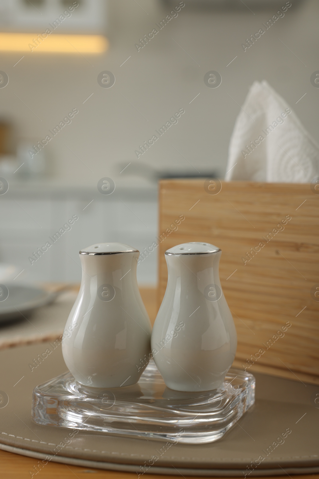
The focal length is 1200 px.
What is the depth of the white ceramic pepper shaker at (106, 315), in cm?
65.8
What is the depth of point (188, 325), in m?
0.653
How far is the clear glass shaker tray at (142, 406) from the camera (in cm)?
64.4
